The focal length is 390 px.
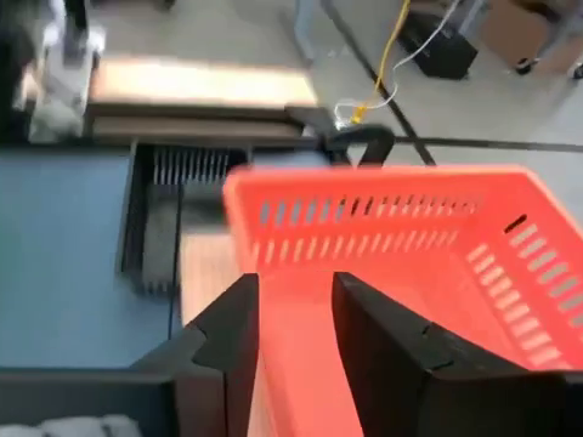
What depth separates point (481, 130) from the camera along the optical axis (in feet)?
7.768

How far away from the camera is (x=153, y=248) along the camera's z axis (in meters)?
0.351

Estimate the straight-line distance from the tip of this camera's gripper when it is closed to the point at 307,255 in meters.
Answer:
0.102

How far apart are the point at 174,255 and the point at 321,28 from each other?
2781 mm

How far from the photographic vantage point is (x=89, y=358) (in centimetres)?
28.0

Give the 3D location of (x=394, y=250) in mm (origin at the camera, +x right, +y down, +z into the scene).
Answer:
(59, 19, 233)

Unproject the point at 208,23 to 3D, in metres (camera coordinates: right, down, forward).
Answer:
(-0.523, -1.224, 2.434)

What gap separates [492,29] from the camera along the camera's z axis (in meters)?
3.051

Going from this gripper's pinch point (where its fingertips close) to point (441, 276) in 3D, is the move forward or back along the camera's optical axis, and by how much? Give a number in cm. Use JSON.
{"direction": "forward", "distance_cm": 12.9}

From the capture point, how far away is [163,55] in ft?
6.885

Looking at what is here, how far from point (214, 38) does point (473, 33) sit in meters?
2.024

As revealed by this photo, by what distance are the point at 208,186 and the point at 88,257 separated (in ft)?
0.447

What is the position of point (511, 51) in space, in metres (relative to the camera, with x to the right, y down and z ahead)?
(1.603, -1.220, 3.006)

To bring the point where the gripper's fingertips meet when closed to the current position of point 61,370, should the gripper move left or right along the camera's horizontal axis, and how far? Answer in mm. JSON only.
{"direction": "left", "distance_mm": 22}

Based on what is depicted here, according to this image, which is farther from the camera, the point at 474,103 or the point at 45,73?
the point at 474,103

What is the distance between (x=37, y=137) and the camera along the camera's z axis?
38.2 cm

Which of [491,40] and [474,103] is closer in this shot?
[474,103]

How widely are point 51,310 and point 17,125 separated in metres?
0.207

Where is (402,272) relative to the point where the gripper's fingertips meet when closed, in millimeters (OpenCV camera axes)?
(62, 12, 122)

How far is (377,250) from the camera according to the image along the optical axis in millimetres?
228

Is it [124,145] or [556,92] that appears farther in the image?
[556,92]

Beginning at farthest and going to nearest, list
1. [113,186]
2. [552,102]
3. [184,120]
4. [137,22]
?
1. [552,102]
2. [137,22]
3. [184,120]
4. [113,186]

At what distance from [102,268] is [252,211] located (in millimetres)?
211

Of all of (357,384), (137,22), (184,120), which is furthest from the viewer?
(137,22)

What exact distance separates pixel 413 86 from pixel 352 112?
2.027ft

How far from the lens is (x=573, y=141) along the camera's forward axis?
8.340 ft

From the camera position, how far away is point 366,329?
0.082m
